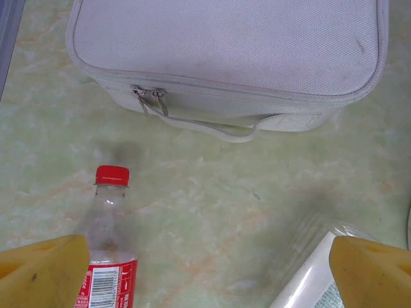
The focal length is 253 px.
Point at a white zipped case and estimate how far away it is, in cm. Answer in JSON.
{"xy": [225, 51], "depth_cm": 19.4}
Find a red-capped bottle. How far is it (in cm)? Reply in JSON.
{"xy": [109, 244], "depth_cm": 25.7}
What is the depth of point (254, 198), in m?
0.260
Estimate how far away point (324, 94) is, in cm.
18.3
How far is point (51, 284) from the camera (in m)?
0.072
